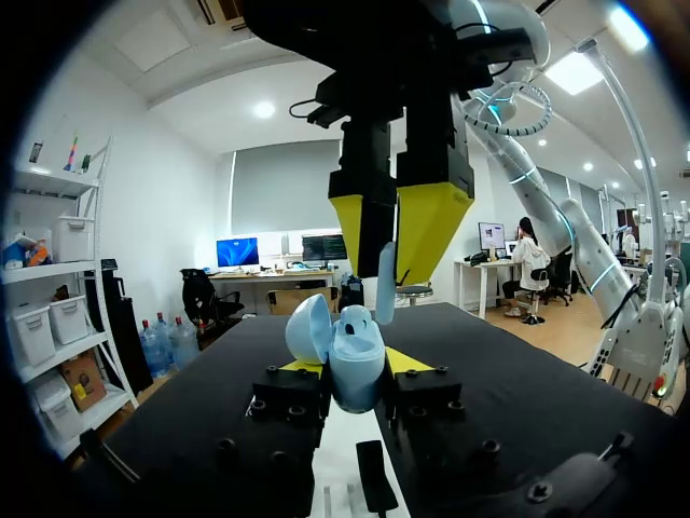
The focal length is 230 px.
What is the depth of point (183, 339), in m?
1.363
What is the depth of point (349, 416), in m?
0.223
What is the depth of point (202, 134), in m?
1.952
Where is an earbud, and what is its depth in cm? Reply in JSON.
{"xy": [385, 282], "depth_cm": 8.5}
